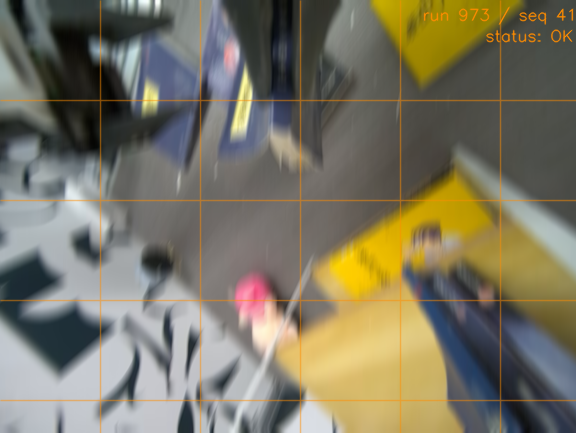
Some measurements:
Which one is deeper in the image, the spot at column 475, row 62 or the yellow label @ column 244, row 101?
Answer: spot at column 475, row 62
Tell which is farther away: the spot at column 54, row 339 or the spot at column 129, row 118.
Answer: spot at column 54, row 339
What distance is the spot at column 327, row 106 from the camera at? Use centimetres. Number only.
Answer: 34.7
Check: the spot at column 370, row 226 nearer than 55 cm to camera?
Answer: yep
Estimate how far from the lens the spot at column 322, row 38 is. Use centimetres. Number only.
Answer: 6.4
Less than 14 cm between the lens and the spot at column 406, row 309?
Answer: nope
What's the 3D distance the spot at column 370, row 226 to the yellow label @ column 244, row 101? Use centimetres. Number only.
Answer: 28.9
